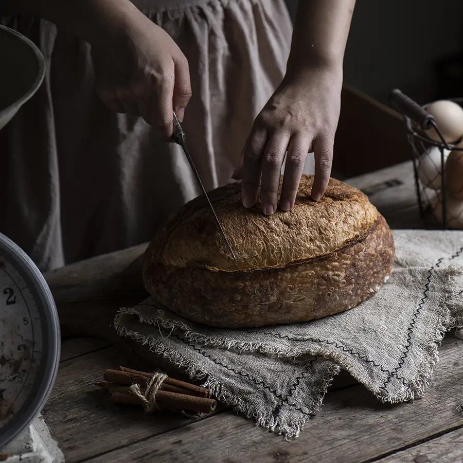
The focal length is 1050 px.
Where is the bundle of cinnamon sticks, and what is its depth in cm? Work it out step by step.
Pixel: (163, 395)
Edge pixels: (94, 383), (216, 404)
Size in the image = sqrt((216 - 94)^2 + (404 - 383)^2) = 124 px
Actual size: about 10.9 cm
Depth = focal length * actual size / size in the image = 1050 * 10.9 / 124 = 92.3 cm
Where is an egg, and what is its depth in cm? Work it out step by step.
Pixel: (431, 167)
Edge pixels: (429, 188), (434, 146)
Size in the image = sqrt((434 - 429)^2 + (188 - 146)^2) = 42 px
Actual size: about 4.8 cm
Depth = focal length * actual size / size in the image = 1050 * 4.8 / 42 = 120.0 cm
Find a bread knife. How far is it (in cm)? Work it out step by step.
Pixel: (182, 143)
Edge pixels: (174, 111), (235, 260)
Size in the image = sqrt((235 - 174)^2 + (260 - 111)^2) = 161 px
Actual size: about 15.3 cm
Depth = focal length * actual size / size in the image = 1050 * 15.3 / 161 = 99.8 cm
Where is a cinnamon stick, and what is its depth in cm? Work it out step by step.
Pixel: (170, 402)
Edge pixels: (110, 396), (216, 405)
Size in the image = sqrt((216 - 110)^2 + (405 - 396)^2) = 106 px
Actual size: about 9.3 cm
Depth = focal length * actual size / size in the image = 1050 * 9.3 / 106 = 92.1 cm
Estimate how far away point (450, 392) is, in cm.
92.3
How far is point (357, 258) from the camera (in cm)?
99.2
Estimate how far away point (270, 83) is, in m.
1.29
